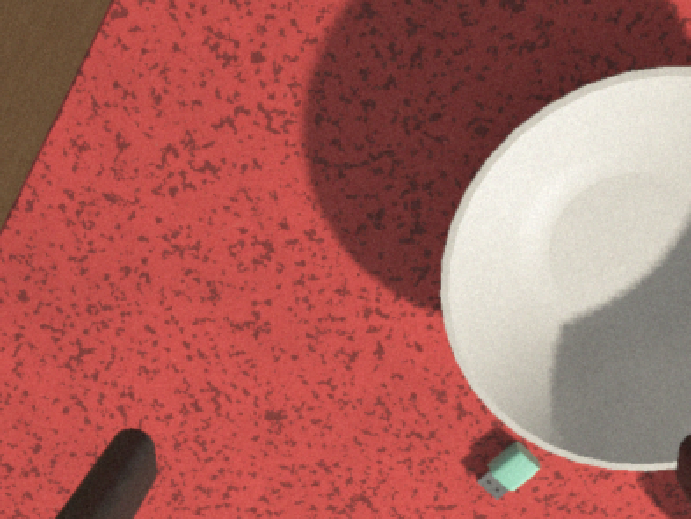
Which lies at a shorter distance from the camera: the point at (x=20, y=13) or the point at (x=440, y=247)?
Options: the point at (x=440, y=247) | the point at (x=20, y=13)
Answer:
the point at (x=440, y=247)
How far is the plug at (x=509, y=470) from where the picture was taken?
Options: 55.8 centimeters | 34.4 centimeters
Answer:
34.4 centimeters
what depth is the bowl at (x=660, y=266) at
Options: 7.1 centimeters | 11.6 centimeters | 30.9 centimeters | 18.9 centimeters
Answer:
30.9 centimeters
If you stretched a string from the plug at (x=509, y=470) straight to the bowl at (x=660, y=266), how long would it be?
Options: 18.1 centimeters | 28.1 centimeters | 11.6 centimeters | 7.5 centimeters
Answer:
11.6 centimeters
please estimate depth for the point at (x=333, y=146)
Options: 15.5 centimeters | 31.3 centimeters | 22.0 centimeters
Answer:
31.3 centimeters
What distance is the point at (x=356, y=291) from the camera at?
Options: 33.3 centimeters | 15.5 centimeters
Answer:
33.3 centimeters
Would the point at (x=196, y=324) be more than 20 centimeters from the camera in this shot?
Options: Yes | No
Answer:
Yes
